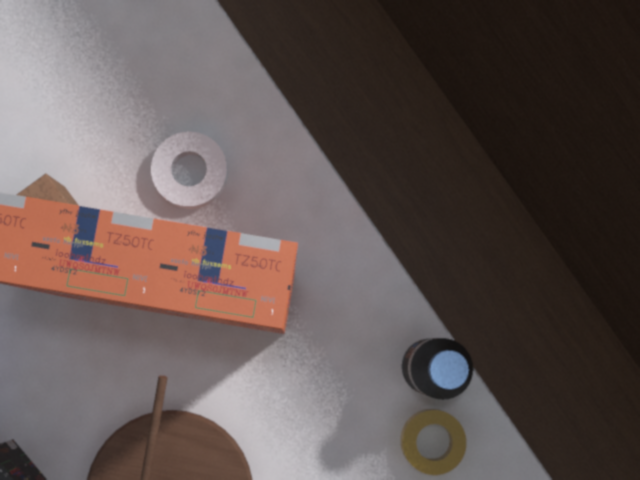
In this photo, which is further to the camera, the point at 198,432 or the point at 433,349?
the point at 198,432

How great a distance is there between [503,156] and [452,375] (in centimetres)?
93.1

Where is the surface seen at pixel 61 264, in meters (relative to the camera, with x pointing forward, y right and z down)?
(0.658, -0.162, 0.015)

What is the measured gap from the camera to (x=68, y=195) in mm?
926

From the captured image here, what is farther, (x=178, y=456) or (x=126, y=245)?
(x=178, y=456)

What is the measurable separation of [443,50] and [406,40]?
16.5 centimetres

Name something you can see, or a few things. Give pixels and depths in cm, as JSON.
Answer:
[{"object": "box", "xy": [146, 263], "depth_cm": 66.0}]

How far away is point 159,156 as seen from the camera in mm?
941

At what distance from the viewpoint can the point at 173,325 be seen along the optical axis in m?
0.945

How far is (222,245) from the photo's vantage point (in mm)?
663

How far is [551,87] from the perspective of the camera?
1.338 m

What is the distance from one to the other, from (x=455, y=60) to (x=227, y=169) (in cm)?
76.2

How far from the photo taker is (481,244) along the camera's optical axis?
5.812 ft

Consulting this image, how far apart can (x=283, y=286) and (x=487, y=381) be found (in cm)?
114.8

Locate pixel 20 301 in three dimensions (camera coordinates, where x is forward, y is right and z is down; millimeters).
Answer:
(943, -269, 55)

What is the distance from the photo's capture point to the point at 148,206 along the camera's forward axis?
0.955m

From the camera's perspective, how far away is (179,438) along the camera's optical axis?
0.922 meters

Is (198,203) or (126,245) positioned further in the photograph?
(198,203)
